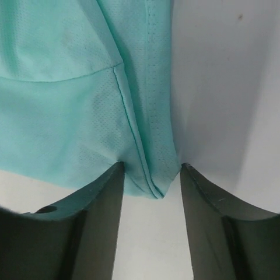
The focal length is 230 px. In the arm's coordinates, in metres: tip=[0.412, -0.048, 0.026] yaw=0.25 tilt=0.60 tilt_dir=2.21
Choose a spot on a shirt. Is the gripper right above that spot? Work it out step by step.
Shirt: pixel (52, 87)
Spot straight below the gripper: (150, 164)
Error right in the image ≈ -0.065 m
Error up in the image ≈ 0.049 m
Image right, in the arm's axes = (cos(yaw), sin(yaw)) = (cos(0.25), sin(0.25)) = (0.969, 0.247)
Image up, in the arm's axes = (-sin(yaw), cos(yaw)) = (-0.247, 0.969)
Move = error right × image right + error up × image up = -0.065 × (0.969, 0.247) + 0.049 × (-0.247, 0.969) = (-0.075, 0.031) m
New position = tip + move = (0.412, -0.048) + (-0.075, 0.031) = (0.337, -0.017) m
Distance to move = √((-0.075)² + 0.031²) = 0.081 m
Lined up (within 0.02 m)? 0.081 ≥ 0.02, so no
